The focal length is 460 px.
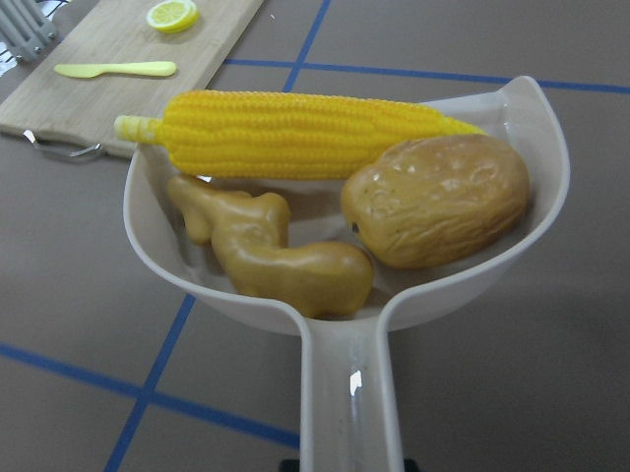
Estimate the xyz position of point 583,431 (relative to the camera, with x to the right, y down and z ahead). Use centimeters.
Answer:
(17.2, 12.4, 29.3)

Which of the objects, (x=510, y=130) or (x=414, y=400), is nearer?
(x=510, y=130)

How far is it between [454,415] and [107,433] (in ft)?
0.828

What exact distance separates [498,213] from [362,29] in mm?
444

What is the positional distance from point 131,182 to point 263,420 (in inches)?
7.89

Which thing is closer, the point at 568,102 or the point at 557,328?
the point at 557,328

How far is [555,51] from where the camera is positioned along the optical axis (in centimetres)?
48.5

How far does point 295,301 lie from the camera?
0.634 ft

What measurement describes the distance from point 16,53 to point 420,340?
2.109 feet

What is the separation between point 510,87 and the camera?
0.795 feet

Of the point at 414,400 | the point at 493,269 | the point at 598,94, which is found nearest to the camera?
the point at 493,269

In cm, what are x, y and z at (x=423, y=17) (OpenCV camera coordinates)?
(13.0, -26.8, 55.2)

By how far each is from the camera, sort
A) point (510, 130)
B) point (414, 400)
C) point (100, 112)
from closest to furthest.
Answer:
point (510, 130), point (414, 400), point (100, 112)

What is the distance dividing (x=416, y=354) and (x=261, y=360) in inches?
4.62

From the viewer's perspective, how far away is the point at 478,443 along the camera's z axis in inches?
11.75

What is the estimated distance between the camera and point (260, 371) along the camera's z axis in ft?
1.141

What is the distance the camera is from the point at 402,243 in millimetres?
193

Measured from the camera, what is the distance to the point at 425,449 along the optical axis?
302 millimetres

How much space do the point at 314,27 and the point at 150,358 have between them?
436 millimetres

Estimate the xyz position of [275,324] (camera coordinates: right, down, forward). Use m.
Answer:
(-0.016, 0.033, 0.176)

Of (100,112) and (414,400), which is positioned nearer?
(414,400)

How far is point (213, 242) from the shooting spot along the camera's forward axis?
210 mm

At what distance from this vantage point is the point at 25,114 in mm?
549
